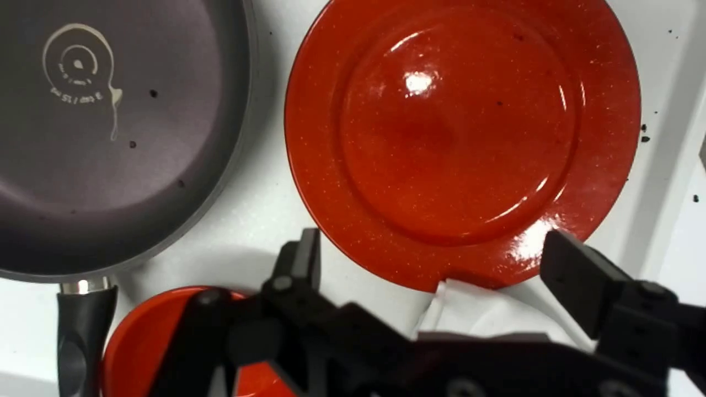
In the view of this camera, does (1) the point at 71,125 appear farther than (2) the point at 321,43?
Yes

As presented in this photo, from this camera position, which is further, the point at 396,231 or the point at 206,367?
the point at 396,231

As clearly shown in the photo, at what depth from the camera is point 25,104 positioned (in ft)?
1.070

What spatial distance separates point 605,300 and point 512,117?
0.208 meters

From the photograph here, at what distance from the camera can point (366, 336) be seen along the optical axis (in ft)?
0.285

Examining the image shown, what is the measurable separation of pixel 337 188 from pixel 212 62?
14.0 centimetres

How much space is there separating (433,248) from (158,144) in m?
0.237

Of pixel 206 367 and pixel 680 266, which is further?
pixel 680 266

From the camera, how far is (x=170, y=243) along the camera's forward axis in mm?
271

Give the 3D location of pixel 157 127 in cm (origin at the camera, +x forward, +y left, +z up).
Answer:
(32.7, 15.9, 5.9)

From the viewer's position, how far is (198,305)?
101 mm

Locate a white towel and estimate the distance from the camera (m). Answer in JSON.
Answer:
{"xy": [485, 314], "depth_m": 0.305}

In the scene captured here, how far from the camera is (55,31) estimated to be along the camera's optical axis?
319mm

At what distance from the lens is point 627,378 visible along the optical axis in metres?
0.075

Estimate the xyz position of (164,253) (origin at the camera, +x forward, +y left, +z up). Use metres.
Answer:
(0.345, 0.161, -0.046)

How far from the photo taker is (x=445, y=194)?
1.043 ft

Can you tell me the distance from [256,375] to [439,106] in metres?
0.275

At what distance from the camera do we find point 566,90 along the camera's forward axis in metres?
0.300
